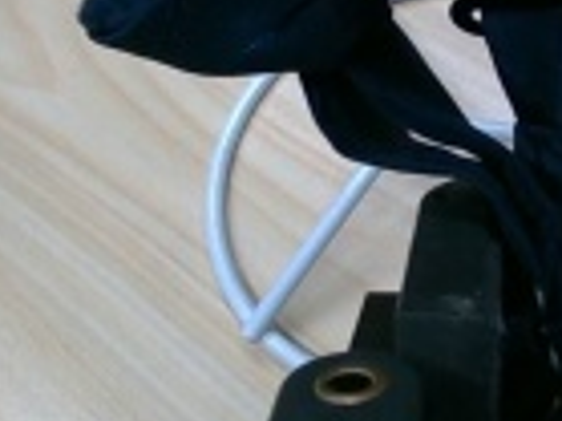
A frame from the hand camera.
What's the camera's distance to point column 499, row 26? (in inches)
3.4 inches
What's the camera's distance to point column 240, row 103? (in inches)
11.0 inches
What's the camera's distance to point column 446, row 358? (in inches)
2.9 inches
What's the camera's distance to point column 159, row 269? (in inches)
10.5 inches
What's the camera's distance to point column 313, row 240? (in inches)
9.2 inches
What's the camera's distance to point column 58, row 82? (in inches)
12.4 inches
